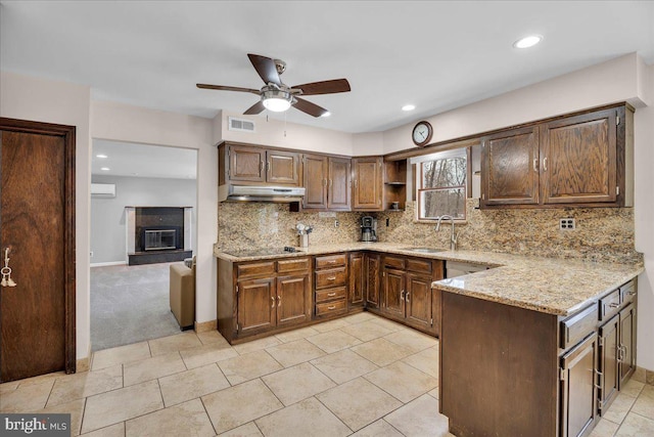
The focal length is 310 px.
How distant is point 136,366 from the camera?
286 centimetres

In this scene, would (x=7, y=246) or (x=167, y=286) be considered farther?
(x=167, y=286)

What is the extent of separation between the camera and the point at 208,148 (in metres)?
3.83

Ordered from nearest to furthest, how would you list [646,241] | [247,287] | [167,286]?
[646,241] → [247,287] → [167,286]

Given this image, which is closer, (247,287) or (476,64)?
(476,64)

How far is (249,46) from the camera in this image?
7.32ft

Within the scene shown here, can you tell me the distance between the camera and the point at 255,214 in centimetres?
414

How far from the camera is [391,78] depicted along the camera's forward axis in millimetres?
2797

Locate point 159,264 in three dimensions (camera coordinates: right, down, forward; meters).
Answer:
(-4.69, 1.29, 8.80)

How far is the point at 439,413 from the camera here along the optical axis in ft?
6.88

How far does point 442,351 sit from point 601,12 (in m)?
2.28

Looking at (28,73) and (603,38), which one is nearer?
(603,38)

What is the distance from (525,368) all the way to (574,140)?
205 centimetres

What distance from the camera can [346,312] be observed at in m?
4.16

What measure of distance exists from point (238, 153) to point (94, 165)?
530cm

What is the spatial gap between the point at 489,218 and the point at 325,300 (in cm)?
218

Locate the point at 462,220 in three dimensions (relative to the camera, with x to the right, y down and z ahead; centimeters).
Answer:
(168, 3, 388)

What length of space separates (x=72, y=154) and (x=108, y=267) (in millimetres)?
6728

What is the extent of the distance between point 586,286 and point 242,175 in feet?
10.6

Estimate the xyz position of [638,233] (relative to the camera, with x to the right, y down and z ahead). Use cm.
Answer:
(251, 12, 252)

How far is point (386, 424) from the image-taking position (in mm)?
2062

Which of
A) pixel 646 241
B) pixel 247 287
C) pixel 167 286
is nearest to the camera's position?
pixel 646 241

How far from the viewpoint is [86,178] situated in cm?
287
